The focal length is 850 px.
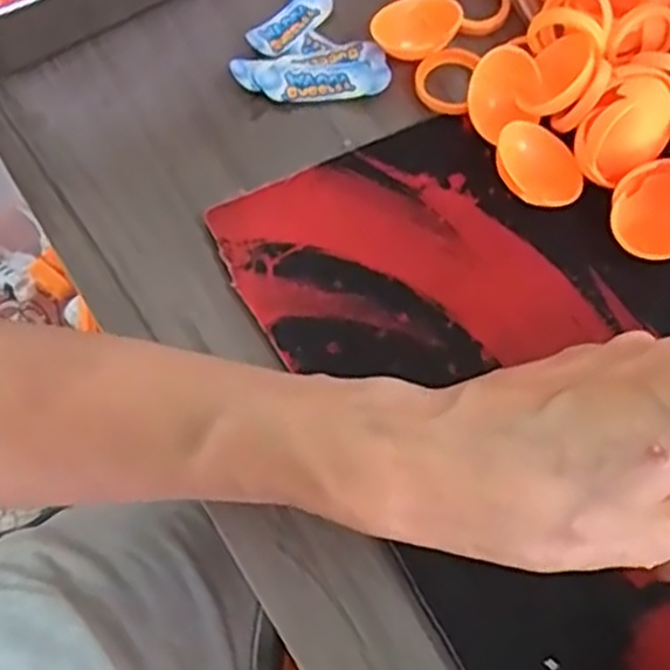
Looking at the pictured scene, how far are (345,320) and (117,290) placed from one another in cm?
9.7

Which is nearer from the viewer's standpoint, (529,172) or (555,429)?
(555,429)

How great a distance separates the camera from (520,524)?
0.223 meters

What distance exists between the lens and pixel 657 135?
1.168 feet

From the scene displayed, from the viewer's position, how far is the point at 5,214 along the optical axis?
667 millimetres

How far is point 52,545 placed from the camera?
0.464m

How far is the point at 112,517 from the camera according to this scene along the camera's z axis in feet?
1.575

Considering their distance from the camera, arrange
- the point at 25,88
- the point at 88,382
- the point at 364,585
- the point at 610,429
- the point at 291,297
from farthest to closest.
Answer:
the point at 25,88, the point at 291,297, the point at 364,585, the point at 88,382, the point at 610,429

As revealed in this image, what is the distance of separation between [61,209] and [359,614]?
213 millimetres

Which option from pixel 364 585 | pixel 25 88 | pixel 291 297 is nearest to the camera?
pixel 364 585

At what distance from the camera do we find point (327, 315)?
1.156 feet

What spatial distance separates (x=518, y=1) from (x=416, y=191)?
0.369ft

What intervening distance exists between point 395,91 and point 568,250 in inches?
4.30

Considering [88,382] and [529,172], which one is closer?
[88,382]

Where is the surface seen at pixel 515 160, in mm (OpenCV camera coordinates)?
(78, -75, 365)

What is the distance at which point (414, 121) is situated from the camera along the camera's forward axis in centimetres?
39.0

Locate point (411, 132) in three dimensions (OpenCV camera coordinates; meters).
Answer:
(0.035, -0.092, 0.386)

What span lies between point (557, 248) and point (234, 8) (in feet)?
0.628

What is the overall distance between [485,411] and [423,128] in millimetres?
191

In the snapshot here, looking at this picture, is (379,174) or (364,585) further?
(379,174)

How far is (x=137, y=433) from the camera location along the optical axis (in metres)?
0.247

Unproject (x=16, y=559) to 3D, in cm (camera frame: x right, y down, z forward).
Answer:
(-17.0, 12.0, 45.5)

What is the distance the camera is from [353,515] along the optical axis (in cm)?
23.3
